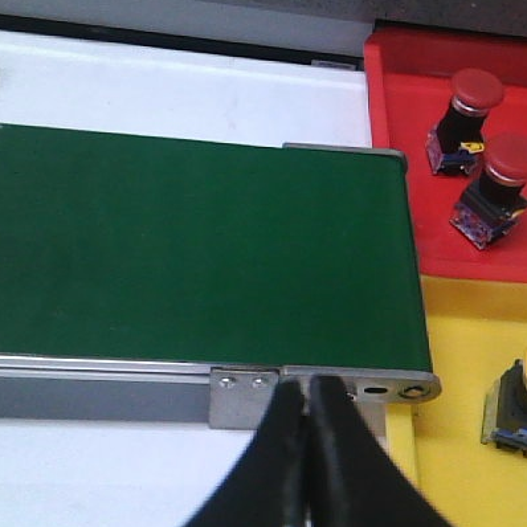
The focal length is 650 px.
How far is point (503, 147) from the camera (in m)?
0.411
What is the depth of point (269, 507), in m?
0.074
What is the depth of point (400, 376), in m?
0.316
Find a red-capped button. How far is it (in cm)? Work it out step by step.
Pixel: (477, 88)
Edge pixels: (453, 76), (501, 100)
Size in pixels = sqrt((501 - 453)^2 + (100 - 76)^2) = 54 px
Physical size: about 3.7 cm
Depth = focal length * physical size / size in pixels = 650 * 3.7 / 54 = 44.5 cm
